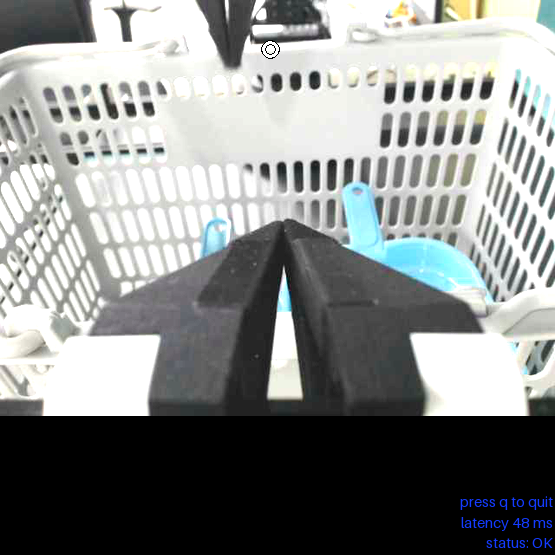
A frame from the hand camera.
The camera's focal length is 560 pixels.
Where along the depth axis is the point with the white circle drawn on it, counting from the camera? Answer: Relative to the camera, the point with the white circle drawn on it sits at a depth of 0.470 m.
